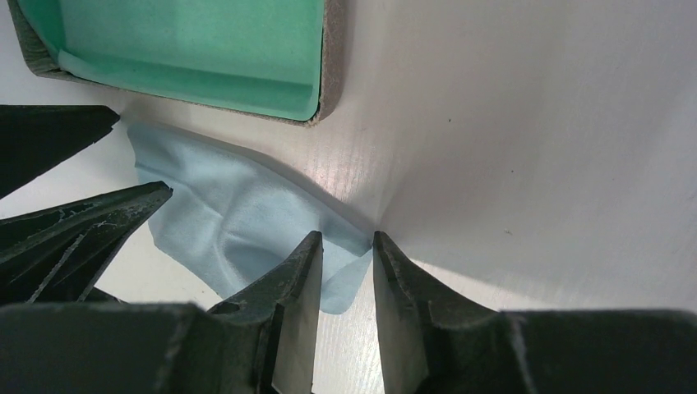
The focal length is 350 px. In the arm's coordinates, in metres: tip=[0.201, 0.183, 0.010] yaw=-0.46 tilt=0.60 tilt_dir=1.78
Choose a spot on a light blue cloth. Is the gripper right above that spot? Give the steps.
Light blue cloth: at (238, 217)
Spot straight below the gripper: (350, 233)
Offset right in the picture ≈ -0.054 m
Offset up in the picture ≈ 0.000 m
Picture right, in the arm's axes = (cos(yaw), sin(yaw)) = (cos(-0.46), sin(-0.46)) = (0.896, -0.444)
Picture up, in the arm's axes = (-sin(yaw), cos(yaw)) = (0.444, 0.896)
Move = offset right · picture right + offset up · picture up = -0.054 · (0.896, -0.444) + 0.000 · (0.444, 0.896) = (-0.048, 0.024) m
Target = tip + move = (0.201, 0.183) + (-0.048, 0.024) = (0.153, 0.207) m
Length of the move = √((-0.048)² + 0.024²) = 0.054 m
Lined up (within 0.02 m)? 0.054 ≥ 0.02, so no
